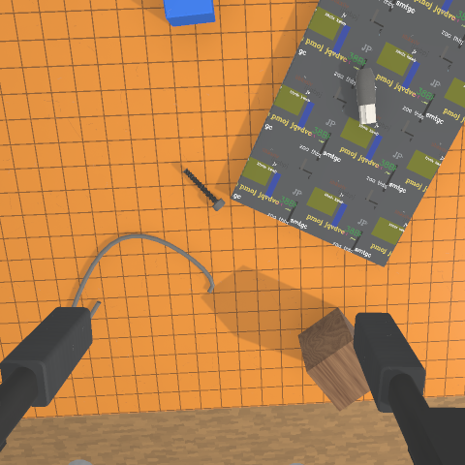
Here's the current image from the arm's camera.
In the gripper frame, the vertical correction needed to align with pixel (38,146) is 34 mm up.
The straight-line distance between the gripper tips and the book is 286 mm.
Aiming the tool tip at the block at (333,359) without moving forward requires 72 mm right and 133 mm down.
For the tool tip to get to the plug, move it 96 mm right, 76 mm up and 247 mm forward.
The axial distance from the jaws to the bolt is 257 mm.
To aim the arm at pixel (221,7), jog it 19 mm left and 144 mm up.
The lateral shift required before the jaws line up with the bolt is 26 mm left.
